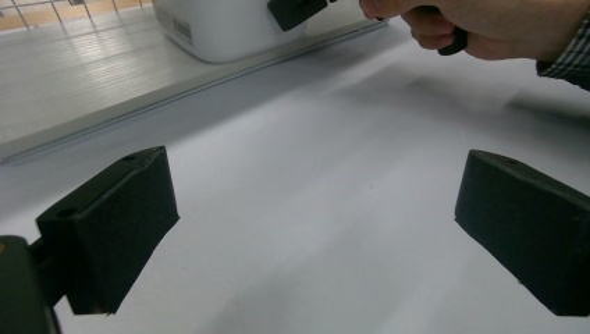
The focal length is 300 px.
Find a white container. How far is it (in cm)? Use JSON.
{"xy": [226, 29], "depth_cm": 22.3}
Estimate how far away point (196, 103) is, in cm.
23.7
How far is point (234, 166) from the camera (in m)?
0.195
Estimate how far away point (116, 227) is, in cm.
6.7
